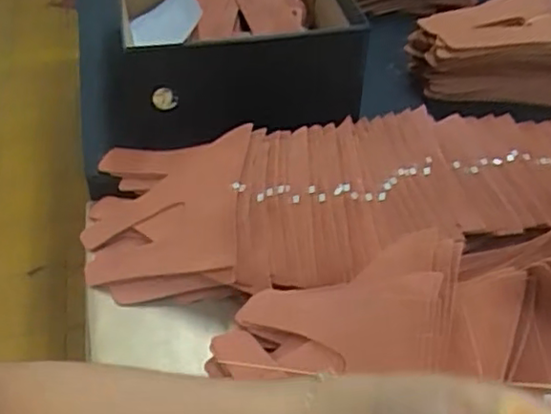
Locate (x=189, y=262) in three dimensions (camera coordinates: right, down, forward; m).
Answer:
(-0.076, 0.049, 0.580)

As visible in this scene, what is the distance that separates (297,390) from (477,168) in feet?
1.361

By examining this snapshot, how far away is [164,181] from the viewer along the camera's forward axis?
64.7 centimetres

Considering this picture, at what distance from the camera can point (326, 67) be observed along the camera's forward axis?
27.83 inches

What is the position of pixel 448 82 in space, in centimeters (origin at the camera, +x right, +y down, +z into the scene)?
(19.2, -13.7, 75.6)

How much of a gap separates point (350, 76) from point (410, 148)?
0.111 metres

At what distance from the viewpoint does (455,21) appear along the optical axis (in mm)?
768

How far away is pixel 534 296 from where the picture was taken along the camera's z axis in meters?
0.420

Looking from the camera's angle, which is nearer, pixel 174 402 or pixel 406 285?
pixel 174 402

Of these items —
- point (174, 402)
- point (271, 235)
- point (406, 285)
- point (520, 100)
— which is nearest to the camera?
point (174, 402)

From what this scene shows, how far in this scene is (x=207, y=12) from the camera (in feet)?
3.035

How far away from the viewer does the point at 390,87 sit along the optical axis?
804mm

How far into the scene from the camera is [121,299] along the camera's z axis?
0.597 metres

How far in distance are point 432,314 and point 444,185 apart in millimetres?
241

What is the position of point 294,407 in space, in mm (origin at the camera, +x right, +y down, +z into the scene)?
(8, 87, 280)

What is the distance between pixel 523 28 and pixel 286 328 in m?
0.484

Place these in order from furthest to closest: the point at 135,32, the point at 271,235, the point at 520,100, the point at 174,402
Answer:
the point at 135,32
the point at 520,100
the point at 271,235
the point at 174,402

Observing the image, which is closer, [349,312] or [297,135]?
[349,312]

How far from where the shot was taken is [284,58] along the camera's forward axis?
0.687 meters

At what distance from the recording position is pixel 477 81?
75.5 cm

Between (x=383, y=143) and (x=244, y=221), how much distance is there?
173mm

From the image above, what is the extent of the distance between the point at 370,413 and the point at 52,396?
16.0 centimetres
